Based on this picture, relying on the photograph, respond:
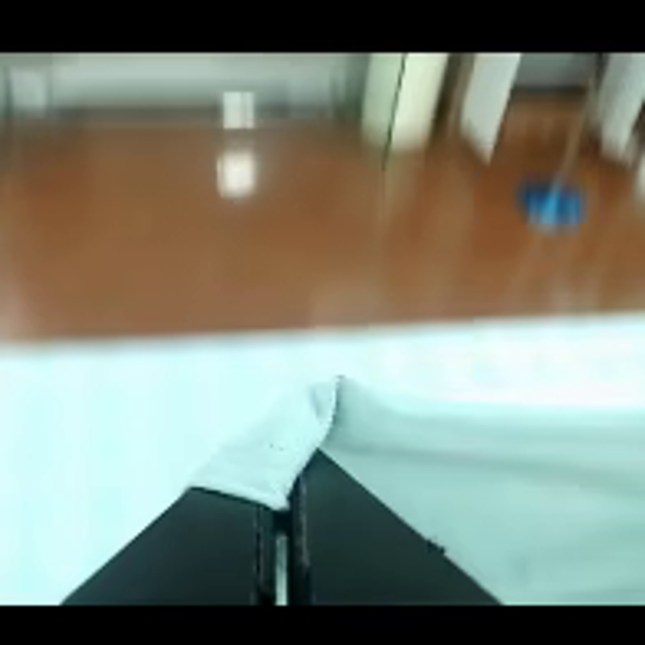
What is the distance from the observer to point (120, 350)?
3.029 feet

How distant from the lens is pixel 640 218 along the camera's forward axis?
1.28 m

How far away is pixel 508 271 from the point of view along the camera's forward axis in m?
1.13

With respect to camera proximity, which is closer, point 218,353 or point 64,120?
point 218,353

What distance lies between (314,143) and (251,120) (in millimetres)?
123

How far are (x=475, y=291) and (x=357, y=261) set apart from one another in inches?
6.56

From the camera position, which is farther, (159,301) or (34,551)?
(159,301)

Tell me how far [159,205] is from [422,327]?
43.0 centimetres

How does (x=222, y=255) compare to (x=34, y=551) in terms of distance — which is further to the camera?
(x=222, y=255)

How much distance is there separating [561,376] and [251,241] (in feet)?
1.48

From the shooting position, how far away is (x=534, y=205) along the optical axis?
1270 mm

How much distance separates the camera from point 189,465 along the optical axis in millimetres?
810

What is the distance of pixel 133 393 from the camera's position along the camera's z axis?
87.5cm

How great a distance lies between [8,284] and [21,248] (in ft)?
0.25

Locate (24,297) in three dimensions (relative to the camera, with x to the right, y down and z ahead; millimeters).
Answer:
(-371, -31, 974)

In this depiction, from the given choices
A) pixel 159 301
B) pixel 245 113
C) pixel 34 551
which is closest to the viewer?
pixel 34 551

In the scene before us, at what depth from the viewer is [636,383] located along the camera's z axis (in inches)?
38.79

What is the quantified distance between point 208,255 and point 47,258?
0.21 m

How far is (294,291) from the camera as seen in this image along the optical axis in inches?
41.06

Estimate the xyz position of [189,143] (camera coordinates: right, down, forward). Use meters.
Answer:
(-0.218, -0.294, 1.296)

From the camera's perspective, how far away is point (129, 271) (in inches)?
40.76

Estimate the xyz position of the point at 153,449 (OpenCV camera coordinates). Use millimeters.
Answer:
(-177, 133, 819)

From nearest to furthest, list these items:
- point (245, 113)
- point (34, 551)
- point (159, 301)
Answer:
point (34, 551)
point (159, 301)
point (245, 113)
